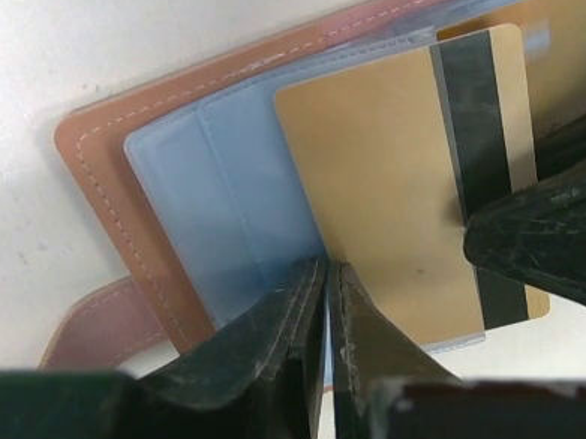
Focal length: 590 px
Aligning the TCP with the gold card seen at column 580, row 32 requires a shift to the right.
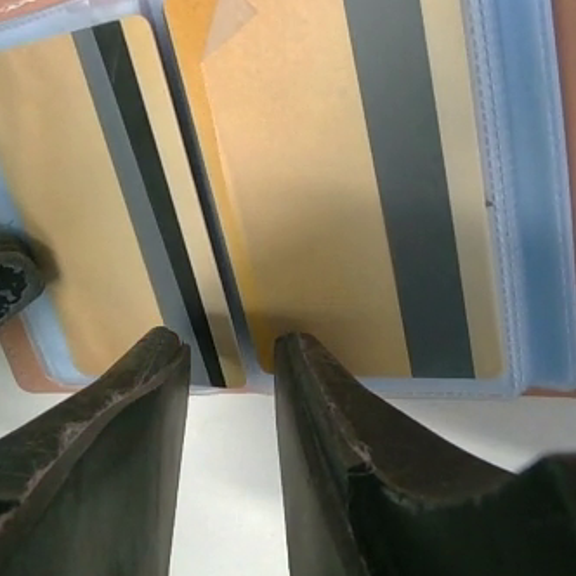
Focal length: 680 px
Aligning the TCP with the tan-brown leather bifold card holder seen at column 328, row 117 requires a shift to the right.
